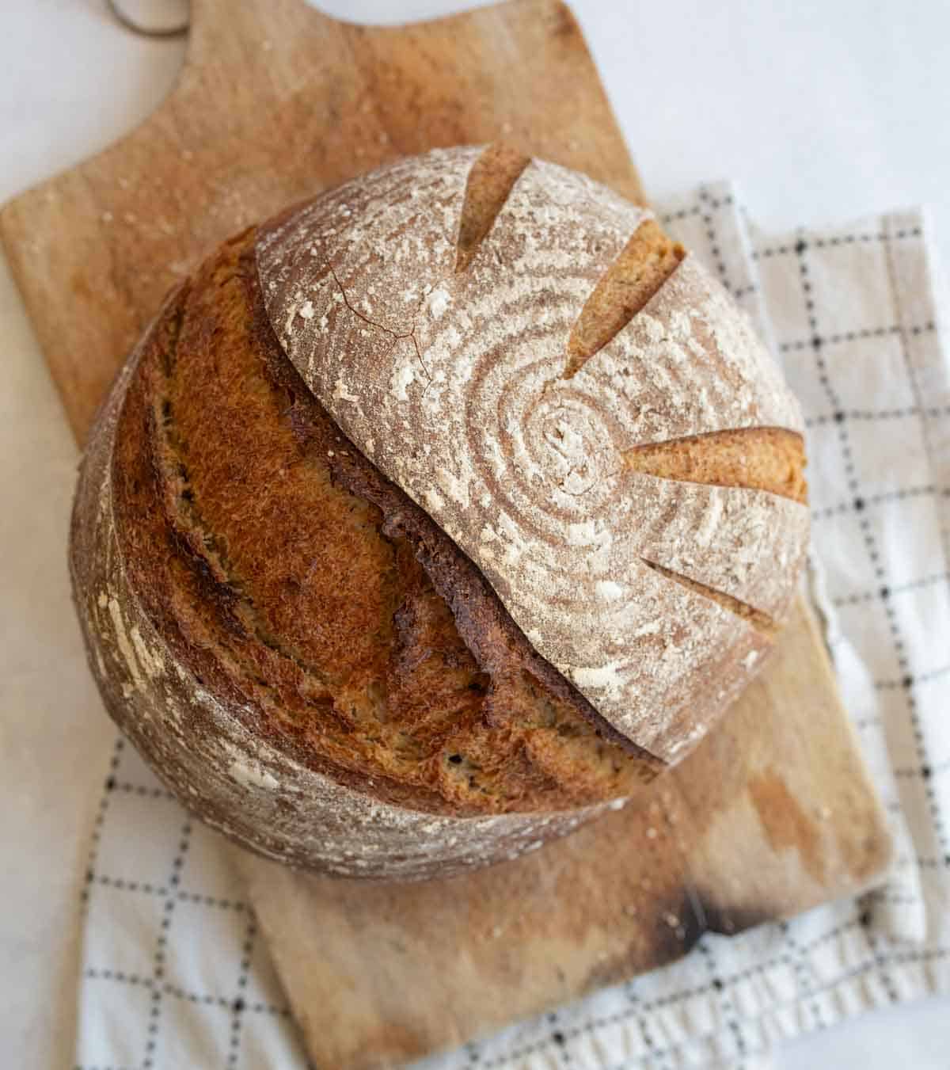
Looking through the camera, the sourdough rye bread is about 45.5 centimetres away.
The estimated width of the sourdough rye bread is 22.0 centimetres.
